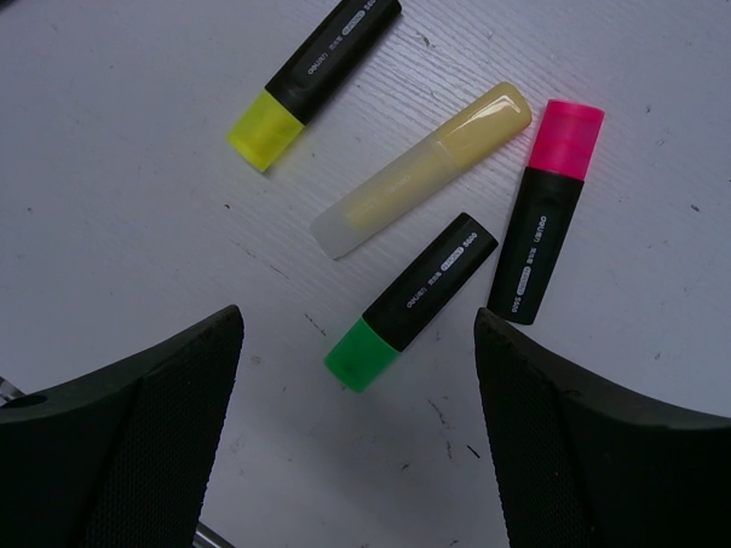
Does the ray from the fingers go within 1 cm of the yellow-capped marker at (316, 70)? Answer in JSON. {"result": false}
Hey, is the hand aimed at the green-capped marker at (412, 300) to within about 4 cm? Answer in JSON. {"result": false}
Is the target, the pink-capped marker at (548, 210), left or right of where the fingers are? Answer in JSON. {"result": "right"}
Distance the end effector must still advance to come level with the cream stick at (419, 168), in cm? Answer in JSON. {"result_cm": 9.3}
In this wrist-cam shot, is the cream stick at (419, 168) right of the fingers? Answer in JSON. {"result": true}
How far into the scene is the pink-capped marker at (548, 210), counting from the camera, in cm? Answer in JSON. {"result_cm": 21.7}
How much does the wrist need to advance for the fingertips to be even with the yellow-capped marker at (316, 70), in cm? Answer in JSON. {"result_cm": 13.0}
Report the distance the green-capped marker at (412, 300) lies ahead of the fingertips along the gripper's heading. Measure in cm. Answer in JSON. {"result_cm": 5.0}
